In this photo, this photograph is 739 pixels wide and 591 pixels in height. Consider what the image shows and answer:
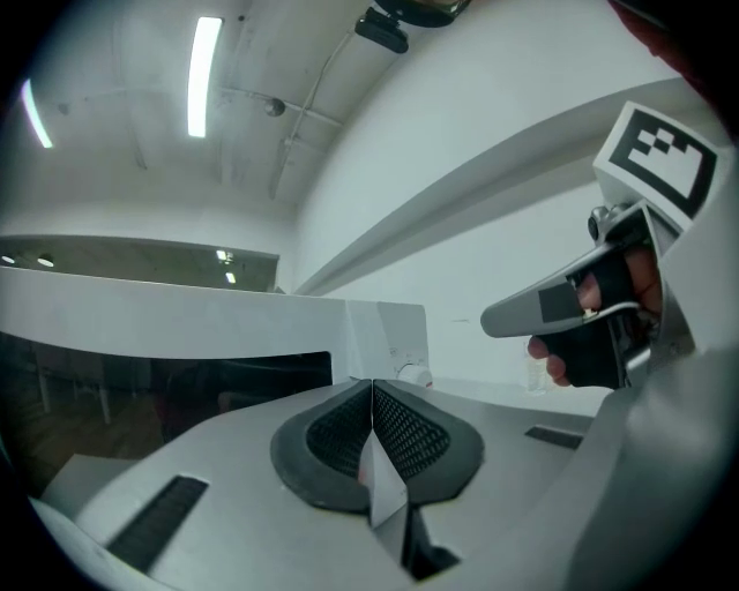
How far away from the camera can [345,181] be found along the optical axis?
116.4cm

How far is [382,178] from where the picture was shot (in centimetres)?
80.8

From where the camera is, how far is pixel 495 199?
0.513 metres

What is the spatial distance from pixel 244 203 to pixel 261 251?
850 millimetres

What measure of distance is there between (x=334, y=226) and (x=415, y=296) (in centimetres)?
82.3

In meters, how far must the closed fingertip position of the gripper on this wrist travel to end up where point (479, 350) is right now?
0.595

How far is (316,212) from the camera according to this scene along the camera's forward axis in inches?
64.71

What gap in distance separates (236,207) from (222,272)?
326.2cm

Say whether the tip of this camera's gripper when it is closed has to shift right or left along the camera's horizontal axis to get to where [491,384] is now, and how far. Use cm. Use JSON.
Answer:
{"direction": "right", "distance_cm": 39.3}

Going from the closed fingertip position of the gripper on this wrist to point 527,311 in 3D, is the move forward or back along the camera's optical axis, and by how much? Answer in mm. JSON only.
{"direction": "back", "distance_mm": 20}

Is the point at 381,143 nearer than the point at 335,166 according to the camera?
Yes

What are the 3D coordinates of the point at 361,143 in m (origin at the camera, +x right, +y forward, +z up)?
(-0.066, 1.030, 1.089)

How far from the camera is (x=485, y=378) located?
20.19 inches

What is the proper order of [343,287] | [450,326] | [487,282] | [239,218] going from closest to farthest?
[487,282], [450,326], [343,287], [239,218]

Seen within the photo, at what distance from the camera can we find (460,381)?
1.871 ft

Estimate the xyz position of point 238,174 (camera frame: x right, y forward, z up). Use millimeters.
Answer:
(-1972, 1922, 1781)

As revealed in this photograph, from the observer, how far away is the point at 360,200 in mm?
962

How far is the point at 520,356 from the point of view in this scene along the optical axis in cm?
43.4

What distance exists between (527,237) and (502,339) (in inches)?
13.57

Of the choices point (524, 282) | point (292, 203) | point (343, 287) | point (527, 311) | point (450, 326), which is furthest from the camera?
point (292, 203)

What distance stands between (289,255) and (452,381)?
2610mm

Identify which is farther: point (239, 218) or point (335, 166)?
point (239, 218)

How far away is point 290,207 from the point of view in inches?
101.85

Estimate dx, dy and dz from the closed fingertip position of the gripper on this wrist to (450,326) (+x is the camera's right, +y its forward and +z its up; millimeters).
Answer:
(307, 540, -73)

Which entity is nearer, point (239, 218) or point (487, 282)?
point (487, 282)

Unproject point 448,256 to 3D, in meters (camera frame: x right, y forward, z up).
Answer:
(0.319, 0.677, 0.155)

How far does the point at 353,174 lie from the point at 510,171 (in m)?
0.968
